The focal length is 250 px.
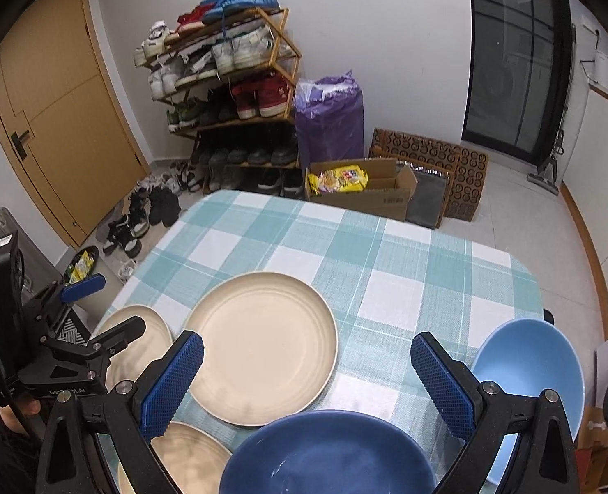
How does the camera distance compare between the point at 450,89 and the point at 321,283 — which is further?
the point at 450,89

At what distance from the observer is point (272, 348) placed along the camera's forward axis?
28.6cm

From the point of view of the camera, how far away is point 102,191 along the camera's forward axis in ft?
4.714

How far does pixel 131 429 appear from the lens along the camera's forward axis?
1.70 inches

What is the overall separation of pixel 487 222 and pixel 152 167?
2375 millimetres

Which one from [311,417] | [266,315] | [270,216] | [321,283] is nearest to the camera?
[311,417]

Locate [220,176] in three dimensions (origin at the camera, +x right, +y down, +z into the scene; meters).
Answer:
(-0.456, -0.391, 1.301)

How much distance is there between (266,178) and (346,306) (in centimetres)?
95.4

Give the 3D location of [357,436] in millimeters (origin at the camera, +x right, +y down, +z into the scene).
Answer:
(45, 158, 164)

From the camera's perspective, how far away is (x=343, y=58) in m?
0.757

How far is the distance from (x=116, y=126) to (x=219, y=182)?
114.2 cm

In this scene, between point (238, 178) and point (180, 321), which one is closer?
point (180, 321)

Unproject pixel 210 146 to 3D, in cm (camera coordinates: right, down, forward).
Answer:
(-47.5, -51.9, 115.4)

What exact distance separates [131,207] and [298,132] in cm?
117.8

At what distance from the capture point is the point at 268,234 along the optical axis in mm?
420

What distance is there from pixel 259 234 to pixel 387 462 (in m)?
0.374

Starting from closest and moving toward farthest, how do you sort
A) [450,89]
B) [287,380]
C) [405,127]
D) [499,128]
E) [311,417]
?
1. [311,417]
2. [287,380]
3. [450,89]
4. [405,127]
5. [499,128]

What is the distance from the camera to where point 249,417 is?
22.2 cm

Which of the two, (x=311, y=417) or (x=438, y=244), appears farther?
(x=438, y=244)

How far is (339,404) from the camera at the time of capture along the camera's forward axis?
0.231 meters

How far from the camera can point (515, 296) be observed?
270mm

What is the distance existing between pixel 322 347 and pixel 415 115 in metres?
0.946

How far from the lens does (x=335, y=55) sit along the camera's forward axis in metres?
0.758
